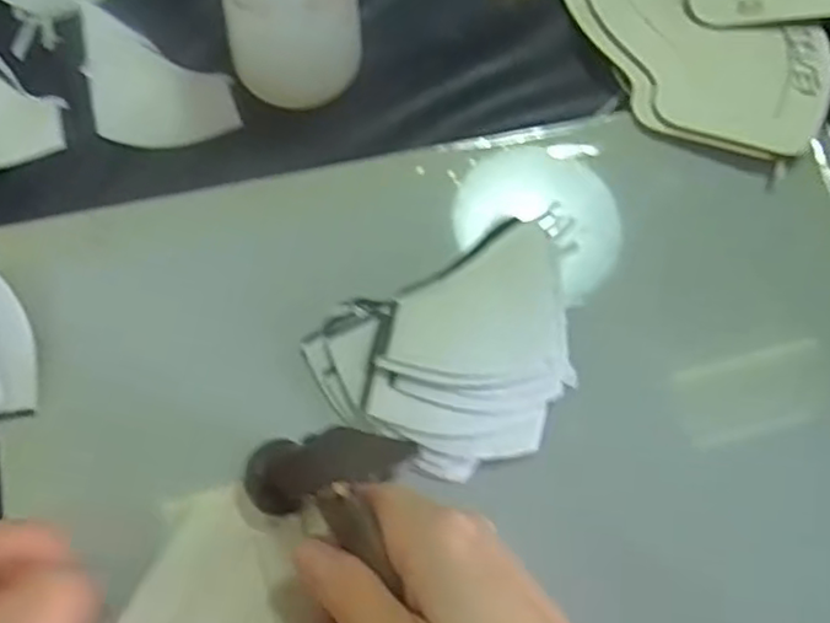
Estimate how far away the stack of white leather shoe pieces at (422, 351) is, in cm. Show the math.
Endpoints: (313, 375), (556, 253)
Physical size: about 11.9 cm
Apparent size = sqrt((556 - 313)^2 + (375 - 253)^2) = 272 px
Focal length: about 800 px
Distance from the camera = focal length * physical size / apparent size = 800 * 11.9 / 272 = 35.0 cm
